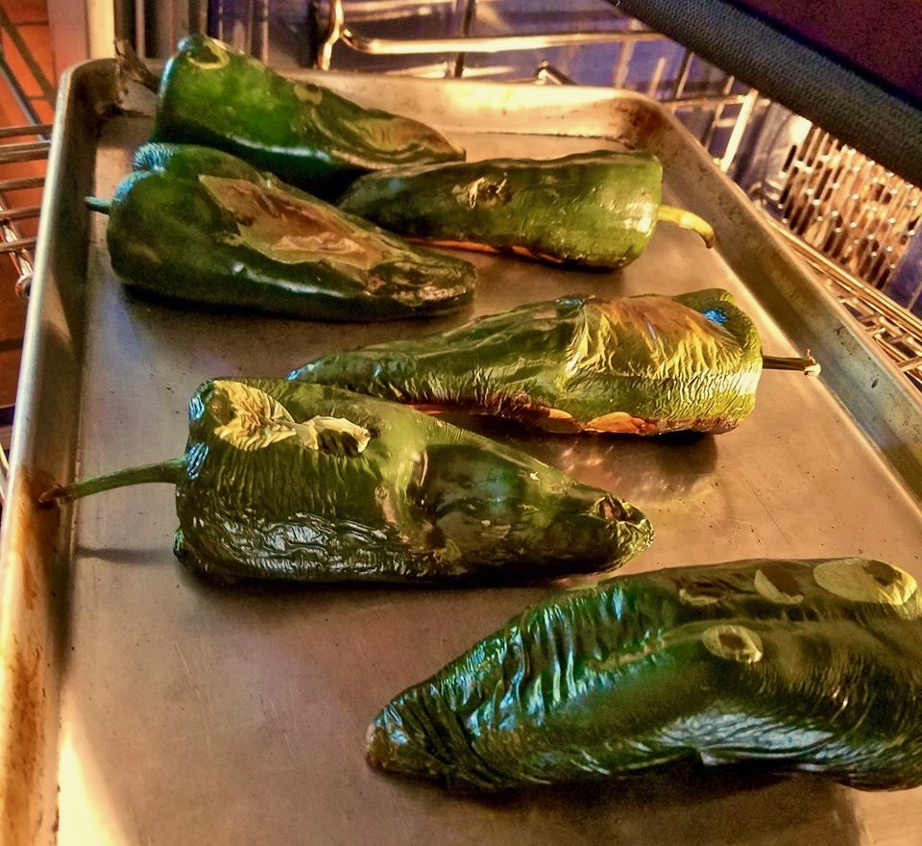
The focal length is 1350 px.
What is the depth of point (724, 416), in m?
0.503
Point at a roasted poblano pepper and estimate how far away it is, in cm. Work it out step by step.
Position in the image: (371, 494)
Endpoints: (49, 494), (649, 533)
Size in the image = sqrt((649 - 49)^2 + (533 - 494)^2) = 601 px
Real size: about 19.1 cm
Distance = focal length * real size / size in the image = 1350 * 19.1 / 601 = 42.9 cm
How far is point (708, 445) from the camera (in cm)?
51.7
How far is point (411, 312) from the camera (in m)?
0.535
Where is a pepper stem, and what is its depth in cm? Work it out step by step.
Position in the image: (115, 481)
Endpoints: (38, 498), (184, 465)
Size in the image = sqrt((184 - 38)^2 + (498 - 465)^2) = 150 px
Real size: about 4.7 cm
Distance = focal length * real size / size in the image = 1350 * 4.7 / 150 = 42.3 cm
